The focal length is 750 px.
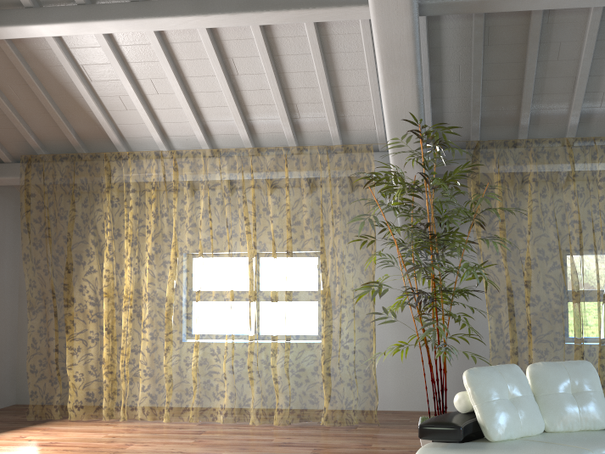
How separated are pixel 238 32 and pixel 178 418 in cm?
1058

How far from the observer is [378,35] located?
16.8ft

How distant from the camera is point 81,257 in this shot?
17.0 m

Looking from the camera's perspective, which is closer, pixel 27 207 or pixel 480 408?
pixel 480 408

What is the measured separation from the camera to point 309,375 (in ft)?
46.5

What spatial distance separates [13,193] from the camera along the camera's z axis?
8.37m

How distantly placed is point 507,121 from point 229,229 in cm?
940

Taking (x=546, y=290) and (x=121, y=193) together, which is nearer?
(x=546, y=290)

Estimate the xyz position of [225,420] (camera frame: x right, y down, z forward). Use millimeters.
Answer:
(-1452, 3657, 14337)

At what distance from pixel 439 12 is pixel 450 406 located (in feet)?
13.1

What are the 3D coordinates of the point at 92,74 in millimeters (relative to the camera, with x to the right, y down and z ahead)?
(-1811, -1324, 6644)

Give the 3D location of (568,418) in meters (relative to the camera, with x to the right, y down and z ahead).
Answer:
(1.60, 1.16, 4.45)

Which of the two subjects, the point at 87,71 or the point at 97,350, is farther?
the point at 97,350

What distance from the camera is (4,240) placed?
820 centimetres

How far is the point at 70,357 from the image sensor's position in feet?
81.0

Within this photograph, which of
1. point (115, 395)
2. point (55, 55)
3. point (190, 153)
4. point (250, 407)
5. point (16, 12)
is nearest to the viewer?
point (16, 12)

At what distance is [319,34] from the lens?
5.96 m

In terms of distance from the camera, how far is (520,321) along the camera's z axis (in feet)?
40.3

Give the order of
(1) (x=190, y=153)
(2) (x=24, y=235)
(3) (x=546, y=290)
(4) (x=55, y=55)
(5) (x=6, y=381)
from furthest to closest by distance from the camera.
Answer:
(2) (x=24, y=235)
(1) (x=190, y=153)
(3) (x=546, y=290)
(5) (x=6, y=381)
(4) (x=55, y=55)

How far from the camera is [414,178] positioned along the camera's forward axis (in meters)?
6.01

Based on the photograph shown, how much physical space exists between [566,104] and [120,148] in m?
4.21

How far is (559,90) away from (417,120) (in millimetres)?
1696

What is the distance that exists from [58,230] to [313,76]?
11.9 meters
